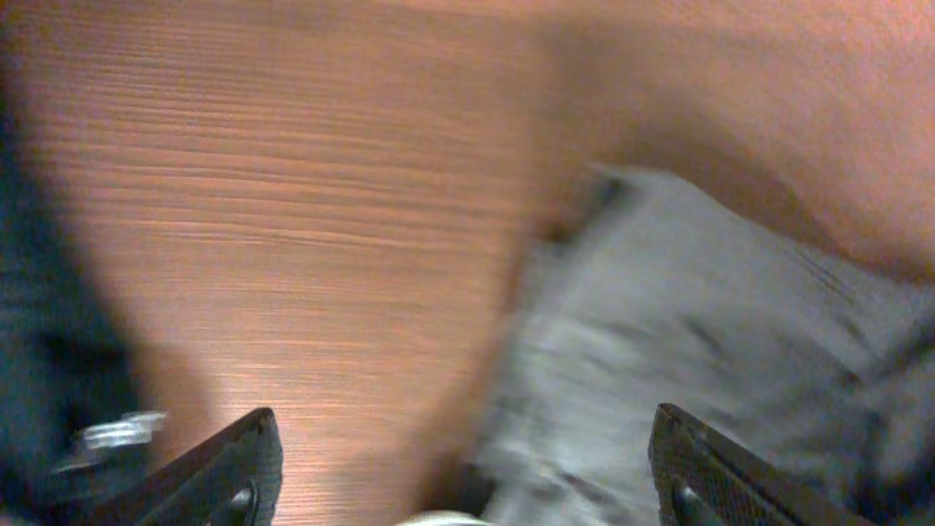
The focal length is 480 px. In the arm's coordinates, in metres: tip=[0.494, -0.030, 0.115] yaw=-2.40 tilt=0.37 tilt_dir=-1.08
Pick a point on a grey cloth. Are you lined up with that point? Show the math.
Grey cloth: pixel (693, 313)
Where the gripper would land: (441, 310)
Offset right in the picture: about 0.123 m
Offset up in the picture: about -0.003 m
Picture right, in the arm's axes = (cos(yaw), sin(yaw)) = (cos(-2.40), sin(-2.40)) = (-0.737, -0.675)
Picture up, in the arm's axes = (-sin(yaw), cos(yaw)) = (0.675, -0.737)
Move = offset right * picture right + offset up * picture up = 0.123 * (-0.737, -0.675) + (-0.003) * (0.675, -0.737) = (-0.093, -0.081) m
Goal = tip + move = (0.494, -0.030) + (-0.093, -0.081) = (0.401, -0.111) m
Length of the move = sqrt((-0.093)^2 + (-0.081)^2) = 0.123 m
Lined up (within 0.02 m)? 0.123 >= 0.02, so no
